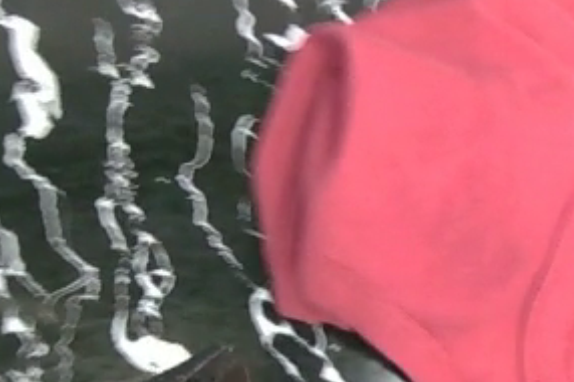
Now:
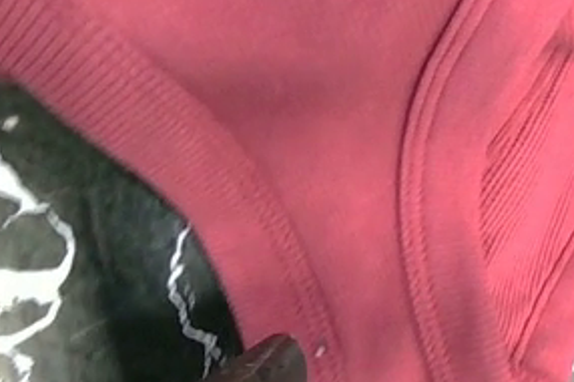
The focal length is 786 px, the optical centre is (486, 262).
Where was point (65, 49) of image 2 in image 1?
[374, 315]
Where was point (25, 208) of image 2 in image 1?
out of view
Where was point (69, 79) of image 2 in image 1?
[374, 327]
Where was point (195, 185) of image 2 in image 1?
[423, 370]
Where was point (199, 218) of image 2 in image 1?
out of view
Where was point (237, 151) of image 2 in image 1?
[442, 352]
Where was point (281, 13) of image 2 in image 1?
[462, 289]
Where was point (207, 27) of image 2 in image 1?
[431, 299]
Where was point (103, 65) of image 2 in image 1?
[389, 320]
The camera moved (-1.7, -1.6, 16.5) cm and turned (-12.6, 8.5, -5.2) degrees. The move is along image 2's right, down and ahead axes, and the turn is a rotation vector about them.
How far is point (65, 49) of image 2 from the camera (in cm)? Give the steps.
In image 1: (374, 315)
Lens distortion: small
Corrected for the turn = (374, 315) rotated by (12.6, -8.5, 5.2) degrees = (253, 123)
Disparity in x = 253 − 65 = 188 px
Pixels from centre = 253 − 486 = -233 px
Depth = (focal length × move right − pixels from centre × move ahead) ÷ disparity = (786 × (-1.7) − (-233) × 16.5) ÷ 188 = (-1336.2 − (-3844.5)) ÷ 188 = 2508.3 ÷ 188 = 13.3 cm
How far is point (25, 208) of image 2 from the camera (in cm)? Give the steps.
In image 1: out of view, so can't triangulate
Estimated depth ≈ 16.2 cm
